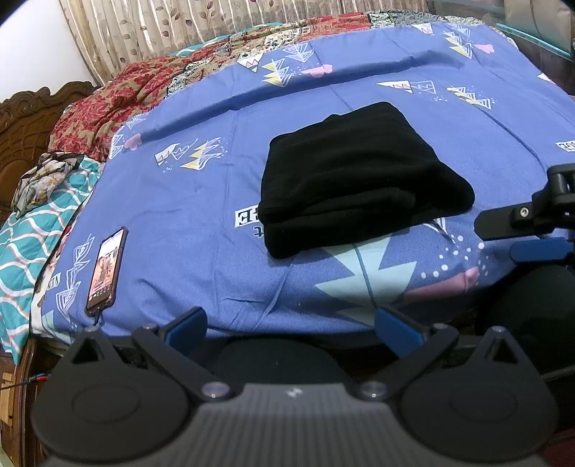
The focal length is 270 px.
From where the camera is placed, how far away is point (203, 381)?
6.2 cm

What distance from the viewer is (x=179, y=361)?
0.229 feet

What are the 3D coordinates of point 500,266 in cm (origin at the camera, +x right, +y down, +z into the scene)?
(22.3, 2.1, 22.8)

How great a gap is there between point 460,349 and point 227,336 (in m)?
0.24

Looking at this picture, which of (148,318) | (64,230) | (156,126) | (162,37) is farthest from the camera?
(162,37)

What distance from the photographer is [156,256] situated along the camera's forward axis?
331 mm

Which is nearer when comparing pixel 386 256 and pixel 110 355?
pixel 110 355

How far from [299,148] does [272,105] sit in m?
0.36

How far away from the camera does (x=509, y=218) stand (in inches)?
4.26

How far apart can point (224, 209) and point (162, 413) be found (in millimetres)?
337

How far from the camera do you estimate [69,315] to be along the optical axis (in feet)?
1.05

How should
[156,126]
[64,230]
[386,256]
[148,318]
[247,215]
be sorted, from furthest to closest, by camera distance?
[156,126], [64,230], [247,215], [148,318], [386,256]

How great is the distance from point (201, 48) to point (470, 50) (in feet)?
3.85

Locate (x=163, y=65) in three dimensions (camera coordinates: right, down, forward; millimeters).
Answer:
(-597, -826, 901)

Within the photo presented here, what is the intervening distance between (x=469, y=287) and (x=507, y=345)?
190 mm

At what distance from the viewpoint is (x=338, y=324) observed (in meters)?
0.28

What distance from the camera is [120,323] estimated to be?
0.30 metres

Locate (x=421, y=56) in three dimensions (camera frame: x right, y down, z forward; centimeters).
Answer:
(35.2, -53.3, 54.4)

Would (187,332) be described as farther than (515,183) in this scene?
No

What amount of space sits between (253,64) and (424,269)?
71.9 cm

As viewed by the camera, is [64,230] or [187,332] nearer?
[187,332]

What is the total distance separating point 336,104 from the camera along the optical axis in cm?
51.2

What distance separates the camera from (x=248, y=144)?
18.68 inches
